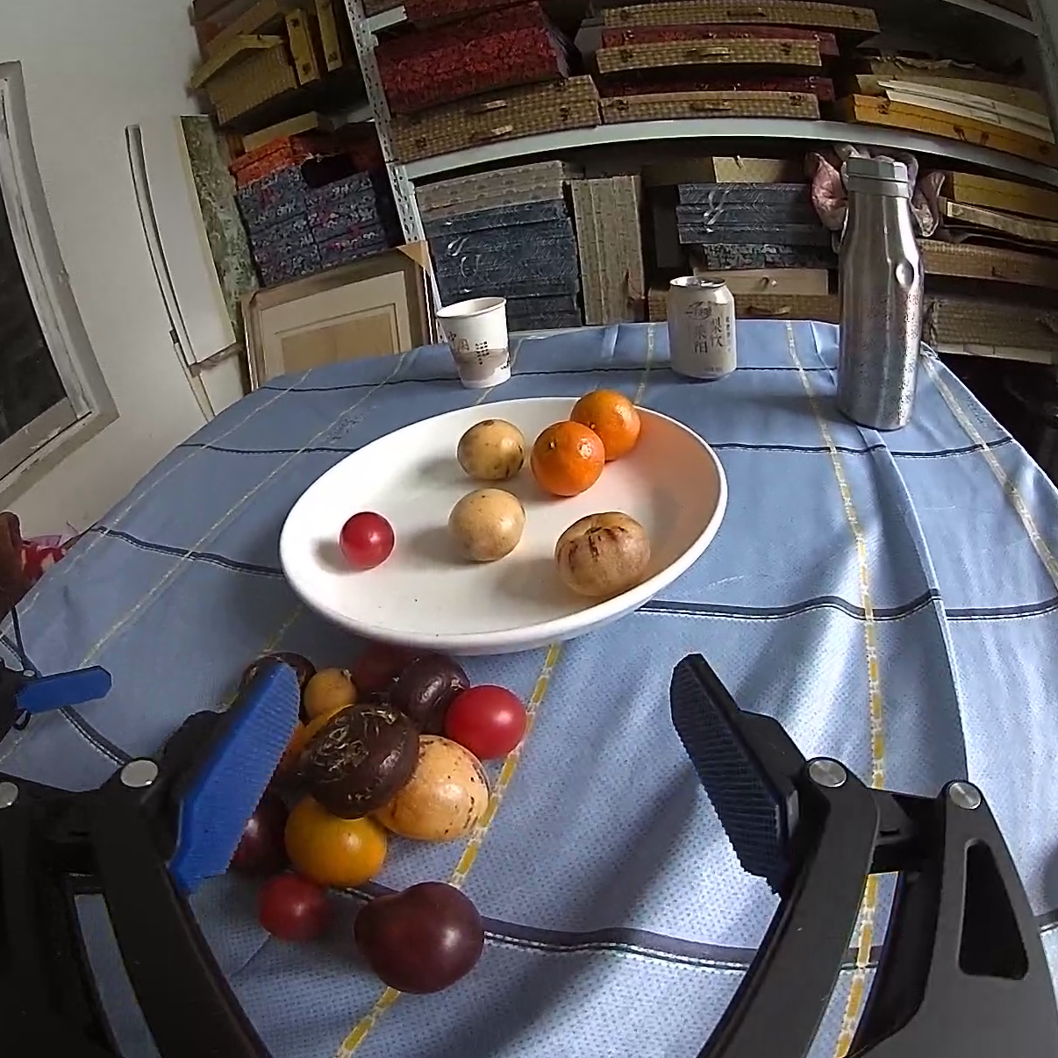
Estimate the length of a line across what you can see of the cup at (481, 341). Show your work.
Actual size ≈ 6.0 cm
Edge pixels: (448, 344), (507, 340)
Size in the image = √((507 − 448)² + (344 − 340)²) = 59 px
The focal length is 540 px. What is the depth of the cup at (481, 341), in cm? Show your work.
Distance from the camera = focal length × actual size ÷ size in the image = 540 × 6.0 ÷ 59 = 54.9 cm
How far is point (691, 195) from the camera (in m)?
1.061
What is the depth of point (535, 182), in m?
1.176
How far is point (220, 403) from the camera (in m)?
1.557
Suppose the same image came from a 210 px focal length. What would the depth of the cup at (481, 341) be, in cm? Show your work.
Distance from the camera = focal length × actual size ÷ size in the image = 210 × 6.0 ÷ 59 = 21.4 cm
